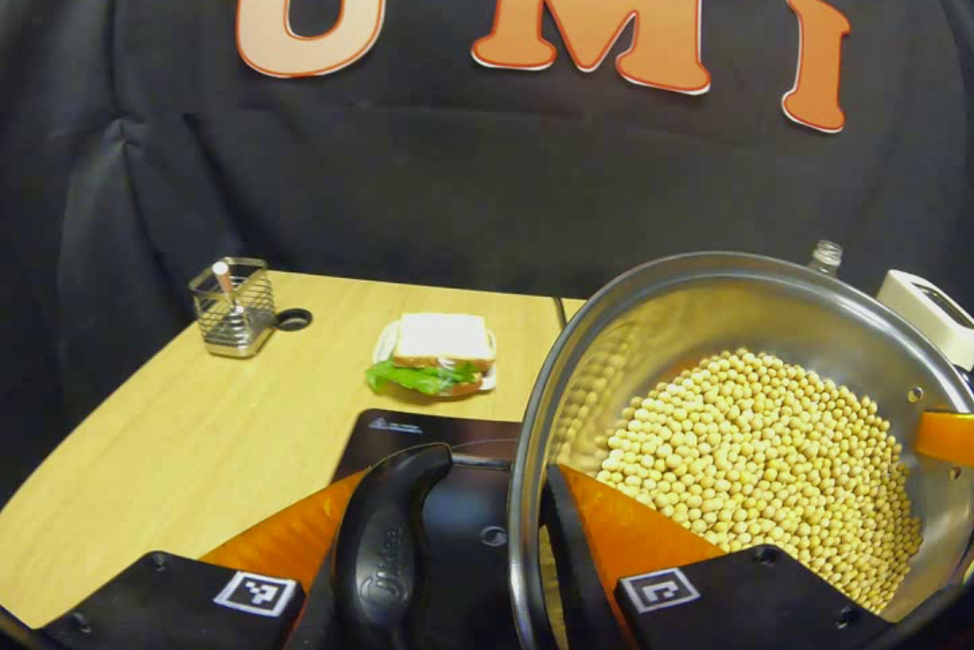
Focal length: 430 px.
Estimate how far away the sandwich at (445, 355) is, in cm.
47.6
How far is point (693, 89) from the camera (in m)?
0.50
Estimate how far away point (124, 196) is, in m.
0.62
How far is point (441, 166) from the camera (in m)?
0.63
